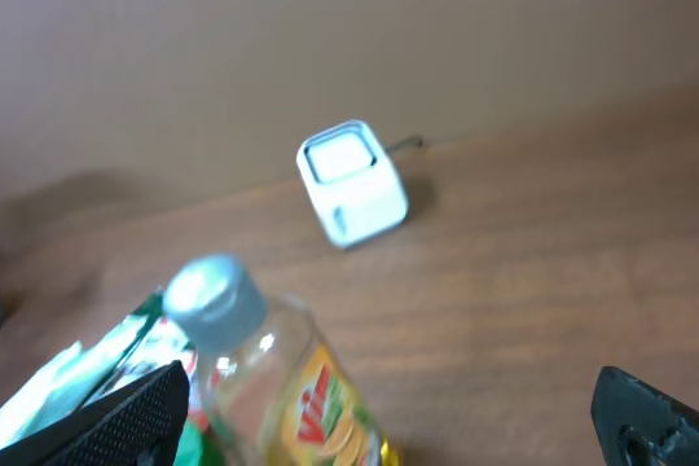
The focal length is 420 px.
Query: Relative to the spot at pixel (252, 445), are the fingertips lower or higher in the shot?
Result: higher
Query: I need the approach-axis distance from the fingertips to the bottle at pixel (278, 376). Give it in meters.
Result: 0.051 meters
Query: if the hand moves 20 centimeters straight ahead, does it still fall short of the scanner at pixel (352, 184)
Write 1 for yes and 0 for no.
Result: 1
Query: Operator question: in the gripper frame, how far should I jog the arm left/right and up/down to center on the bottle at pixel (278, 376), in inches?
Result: 1.7 inches left, then 1.8 inches down
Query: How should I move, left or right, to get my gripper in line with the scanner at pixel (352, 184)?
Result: left
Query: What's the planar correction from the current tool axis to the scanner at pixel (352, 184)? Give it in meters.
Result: 0.041 meters left, then 0.064 meters down
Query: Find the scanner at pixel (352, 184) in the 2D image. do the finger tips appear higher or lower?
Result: lower
